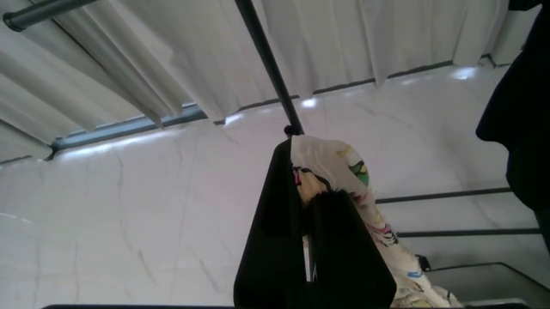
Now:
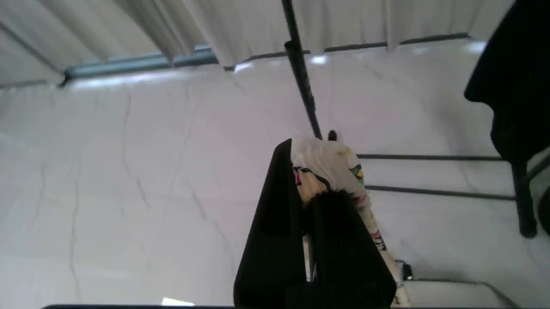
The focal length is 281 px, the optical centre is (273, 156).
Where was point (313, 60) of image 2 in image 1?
[302, 104]
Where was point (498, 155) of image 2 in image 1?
[509, 186]
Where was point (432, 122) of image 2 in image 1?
[436, 156]
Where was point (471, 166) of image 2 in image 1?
[485, 199]
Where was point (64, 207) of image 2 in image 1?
[63, 294]
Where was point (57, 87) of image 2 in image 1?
[44, 160]
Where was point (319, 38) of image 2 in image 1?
[305, 82]
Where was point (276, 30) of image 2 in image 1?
[261, 80]
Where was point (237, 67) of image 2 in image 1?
[227, 120]
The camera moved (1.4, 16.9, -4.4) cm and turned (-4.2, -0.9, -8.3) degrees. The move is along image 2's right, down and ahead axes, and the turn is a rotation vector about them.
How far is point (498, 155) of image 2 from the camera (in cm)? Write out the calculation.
Match in image 1: (509, 186)
Lens distortion: small
With the camera's turn undone = (509, 186) rotated by (4.2, 0.9, 8.3) degrees = (509, 200)
Shift in y = 200 − 155 = 45 px
Pixels from centre = 200 − 156 = 44 px
Depth = (focal length × move down − pixels from centre × move ahead) ÷ shift = (281 × 16.9 − 44 × (-4.4)) ÷ 45 = (4748.9 − (-193.6)) ÷ 45 = 4942.5 ÷ 45 = 109.8 cm
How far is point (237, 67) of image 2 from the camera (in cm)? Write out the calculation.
Match in image 1: (227, 120)
Lens distortion: small
With the camera's turn undone = (227, 120) rotated by (4.2, 0.9, 8.3) degrees = (238, 93)
Shift in y = 93 − 67 = 26 px
Pixels from centre = 93 − 156 = -63 px
Depth = (focal length × move down − pixels from centre × move ahead) ÷ shift = (281 × 16.9 − (-63) × (-4.4)) ÷ 26 = (4748.9 − 277.2) ÷ 26 = 4471.7 ÷ 26 = 172.0 cm
